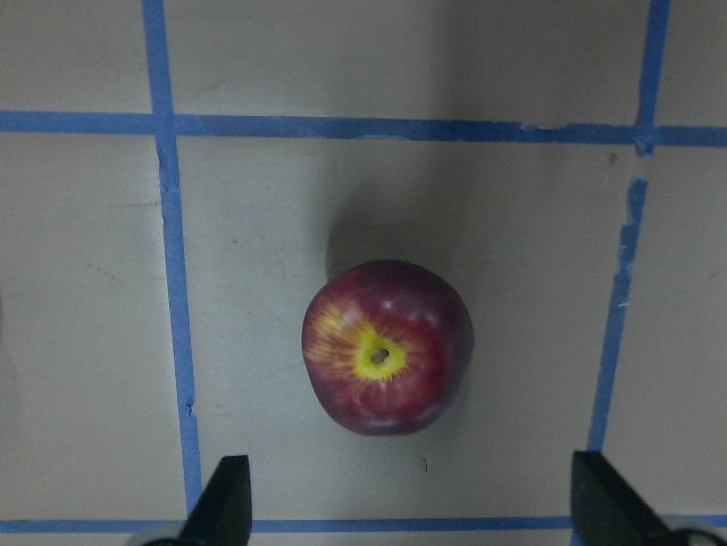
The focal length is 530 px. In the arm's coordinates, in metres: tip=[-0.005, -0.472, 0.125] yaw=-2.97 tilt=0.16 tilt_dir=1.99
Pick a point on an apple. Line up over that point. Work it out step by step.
Apple: at (387, 329)
Going straight down, the gripper lands at: (392, 382)
Offset right in the image ≈ -0.001 m
Offset up in the image ≈ 0.020 m
Image right, in the arm's axes = (cos(yaw), sin(yaw)) = (cos(-2.97), sin(-2.97)) = (-0.985, -0.171)
Image up, in the arm's axes = (-sin(yaw), cos(yaw)) = (0.171, -0.985)
Move = offset right × image right + offset up × image up = -0.001 × (-0.985, -0.171) + 0.020 × (0.171, -0.985) = (0.004, -0.020) m
Target = tip + move = (-0.005, -0.472) + (0.004, -0.020) = (-0.001, -0.492) m
Distance to move = √(0.004² + (-0.020)²) = 0.02040 m
Already lined up (within 0.02 m)? 0.02040 ≥ 0.02, so no
